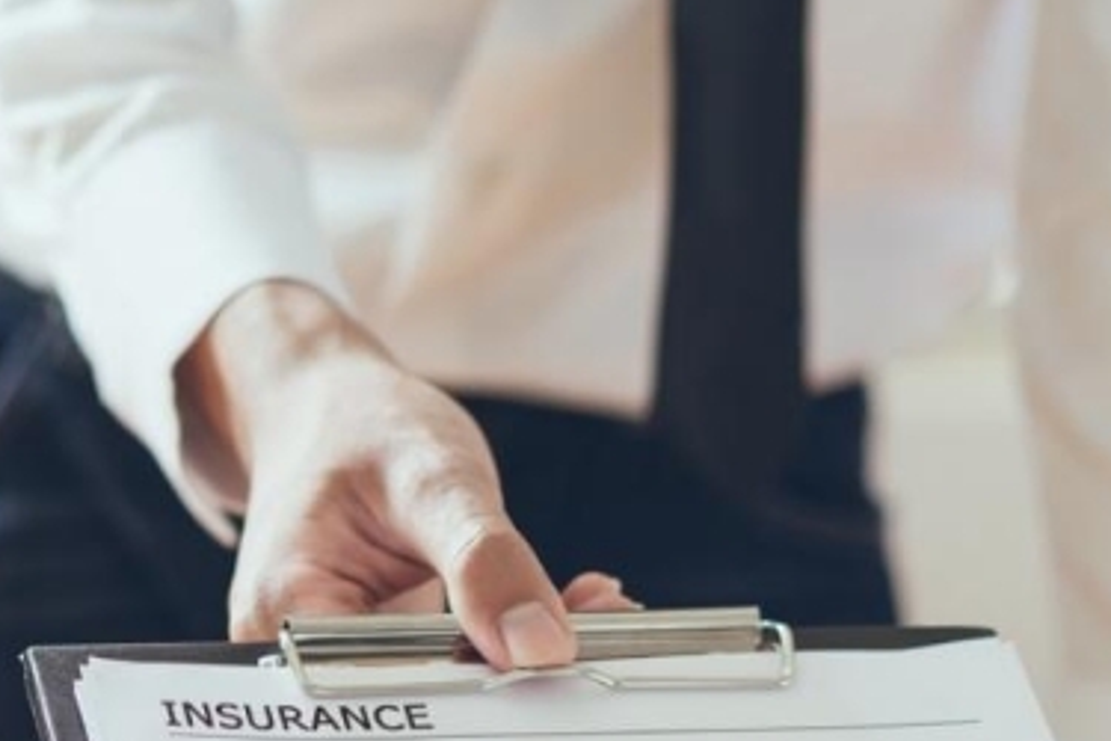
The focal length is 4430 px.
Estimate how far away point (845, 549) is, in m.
1.52
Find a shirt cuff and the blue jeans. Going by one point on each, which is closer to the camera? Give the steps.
Shirt cuff: pixel (182, 277), depth ≈ 123.9 cm
Blue jeans: pixel (125, 558), depth ≈ 147.5 cm
Depths: 123.9 < 147.5
Closer to the camera: shirt cuff
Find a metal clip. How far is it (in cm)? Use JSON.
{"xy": [466, 674], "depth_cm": 104.6}
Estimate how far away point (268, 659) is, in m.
1.04
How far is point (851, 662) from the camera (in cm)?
106.9
